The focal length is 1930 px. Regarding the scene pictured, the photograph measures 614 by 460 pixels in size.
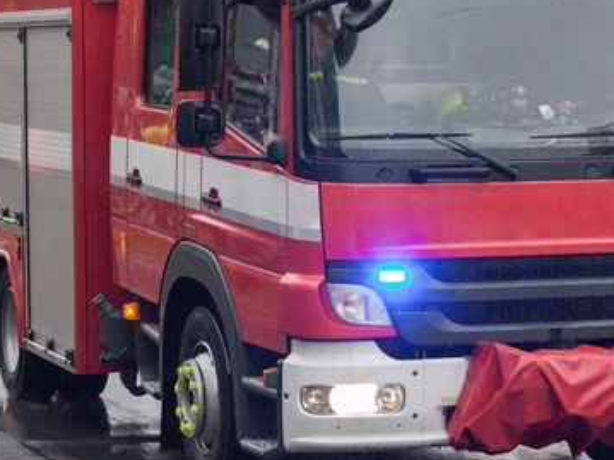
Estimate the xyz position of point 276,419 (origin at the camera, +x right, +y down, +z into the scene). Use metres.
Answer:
(-0.13, 0.78, 7.99)

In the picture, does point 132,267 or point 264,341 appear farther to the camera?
point 132,267

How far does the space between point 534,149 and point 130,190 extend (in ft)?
8.30

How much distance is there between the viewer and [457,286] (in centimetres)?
766

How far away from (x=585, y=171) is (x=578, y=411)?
981 mm

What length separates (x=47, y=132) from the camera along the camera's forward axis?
10381 mm

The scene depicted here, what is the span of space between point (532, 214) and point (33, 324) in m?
3.99

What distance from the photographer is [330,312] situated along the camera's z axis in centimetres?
758

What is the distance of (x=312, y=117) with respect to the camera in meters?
7.63

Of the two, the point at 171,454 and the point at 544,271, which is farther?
the point at 171,454

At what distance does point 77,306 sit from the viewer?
10029 mm

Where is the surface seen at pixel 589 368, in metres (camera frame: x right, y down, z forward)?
(1.12, 0.55, 7.60)

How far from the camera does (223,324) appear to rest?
27.4 feet

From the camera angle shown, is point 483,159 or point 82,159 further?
point 82,159

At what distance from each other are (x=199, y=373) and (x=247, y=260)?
80 cm

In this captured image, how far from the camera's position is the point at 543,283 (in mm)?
7775

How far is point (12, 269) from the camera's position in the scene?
1117 cm

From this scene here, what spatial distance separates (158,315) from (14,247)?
198cm

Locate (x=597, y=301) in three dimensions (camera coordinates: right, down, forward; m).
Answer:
(1.19, 0.29, 7.85)

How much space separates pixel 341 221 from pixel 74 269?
285 cm

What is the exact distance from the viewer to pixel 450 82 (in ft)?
25.5
